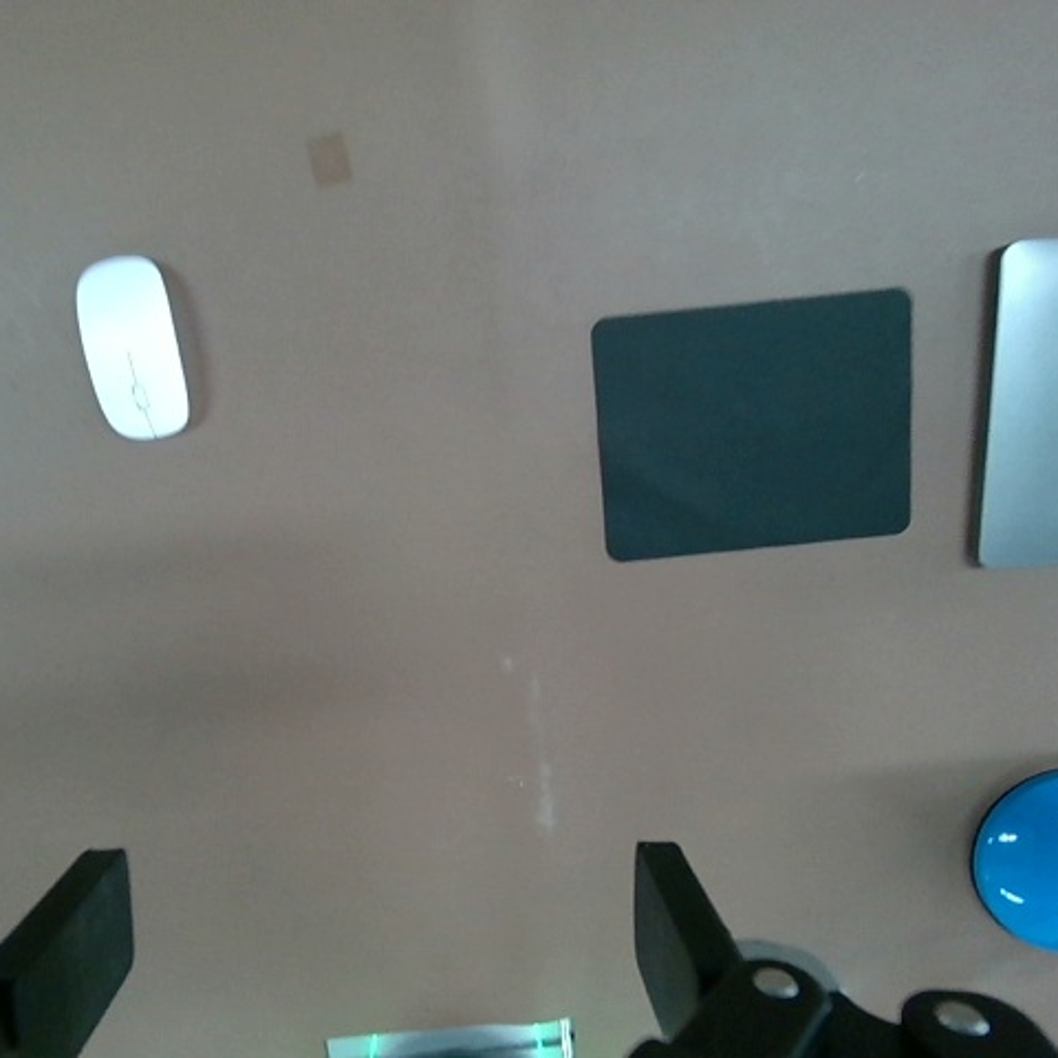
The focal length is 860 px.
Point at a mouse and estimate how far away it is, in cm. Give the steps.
Location: (133, 375)
Endpoints: (111, 258), (150, 439)
Size in the image = √((150 - 111)² + (439 - 258)²) = 185 px
Actual size ≈ 11.6 cm
Depth = focal length × actual size / size in the image = 860 × 11.6 / 185 = 53.9 cm
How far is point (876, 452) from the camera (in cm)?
56.5
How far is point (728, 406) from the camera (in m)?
0.559
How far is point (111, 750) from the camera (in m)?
0.616
